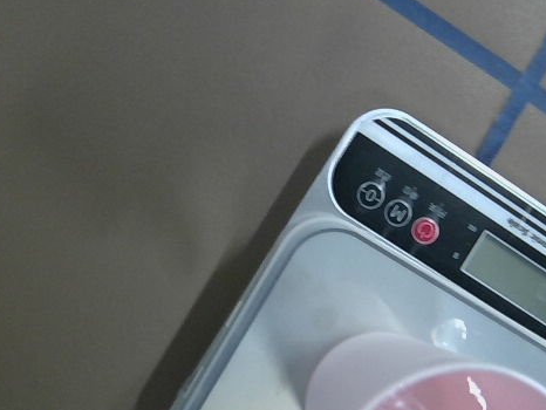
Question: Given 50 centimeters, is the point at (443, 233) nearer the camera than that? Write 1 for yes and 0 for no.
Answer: 1

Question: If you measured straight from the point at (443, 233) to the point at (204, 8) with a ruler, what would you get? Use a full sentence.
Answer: The point at (204, 8) lies at a distance from the point at (443, 233) of about 0.146 meters.

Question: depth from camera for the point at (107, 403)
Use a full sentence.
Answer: In this image, the depth of the point at (107, 403) is roughly 0.245 meters.

